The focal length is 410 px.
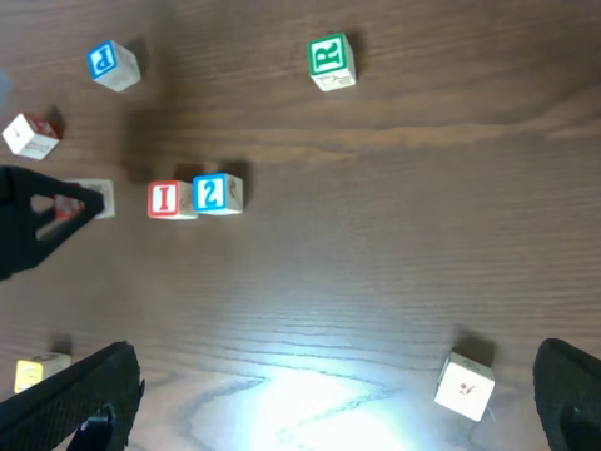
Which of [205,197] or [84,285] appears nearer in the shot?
[205,197]

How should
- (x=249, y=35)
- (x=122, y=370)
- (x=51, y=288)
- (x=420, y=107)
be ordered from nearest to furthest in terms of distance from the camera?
(x=122, y=370), (x=420, y=107), (x=249, y=35), (x=51, y=288)

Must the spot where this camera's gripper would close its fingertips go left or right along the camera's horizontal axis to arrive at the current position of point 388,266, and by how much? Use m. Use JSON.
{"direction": "right", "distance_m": 0.062}

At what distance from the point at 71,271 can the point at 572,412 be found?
44.1 cm

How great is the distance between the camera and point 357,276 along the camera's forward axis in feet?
1.05

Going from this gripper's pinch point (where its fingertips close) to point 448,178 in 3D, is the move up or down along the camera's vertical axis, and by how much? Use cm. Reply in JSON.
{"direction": "up", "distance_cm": 7.0}

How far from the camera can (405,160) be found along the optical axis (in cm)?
31.1

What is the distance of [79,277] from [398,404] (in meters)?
0.32

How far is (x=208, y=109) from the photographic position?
1.229ft

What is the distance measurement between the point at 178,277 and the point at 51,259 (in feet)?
0.49

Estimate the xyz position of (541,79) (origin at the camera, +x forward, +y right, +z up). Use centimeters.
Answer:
(28.0, 17.5, 10.6)

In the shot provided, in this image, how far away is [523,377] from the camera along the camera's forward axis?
0.27 meters

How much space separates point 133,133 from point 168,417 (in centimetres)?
26.6

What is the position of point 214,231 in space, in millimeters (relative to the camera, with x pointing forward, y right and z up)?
(365, -75, -5)

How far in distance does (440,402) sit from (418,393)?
0.03 metres

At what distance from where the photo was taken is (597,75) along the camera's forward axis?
0.27m

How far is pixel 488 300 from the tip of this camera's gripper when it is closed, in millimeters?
231

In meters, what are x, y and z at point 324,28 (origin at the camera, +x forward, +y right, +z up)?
(0.340, 0.021, 0.166)

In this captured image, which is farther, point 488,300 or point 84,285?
point 84,285

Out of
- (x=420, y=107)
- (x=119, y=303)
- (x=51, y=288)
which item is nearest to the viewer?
(x=420, y=107)

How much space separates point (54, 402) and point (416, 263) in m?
0.27

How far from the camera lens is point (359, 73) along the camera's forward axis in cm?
32.7

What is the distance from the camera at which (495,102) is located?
0.954ft

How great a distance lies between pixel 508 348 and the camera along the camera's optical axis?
0.28 m

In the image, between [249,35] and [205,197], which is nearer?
[205,197]

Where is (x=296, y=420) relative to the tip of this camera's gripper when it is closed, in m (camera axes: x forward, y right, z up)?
(0.235, -0.010, -0.123)

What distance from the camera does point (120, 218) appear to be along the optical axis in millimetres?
401
